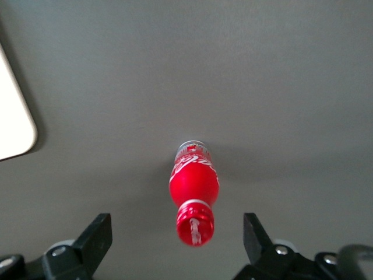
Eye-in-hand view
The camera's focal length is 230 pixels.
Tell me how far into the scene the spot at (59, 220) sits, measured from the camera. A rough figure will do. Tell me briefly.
Depth: 34 cm.
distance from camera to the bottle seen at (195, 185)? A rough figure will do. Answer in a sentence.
The camera is 19 cm from the bottle seen at (195, 185).
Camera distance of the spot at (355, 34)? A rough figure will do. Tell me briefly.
28 cm.
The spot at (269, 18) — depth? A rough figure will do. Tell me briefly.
Depth: 28 cm.
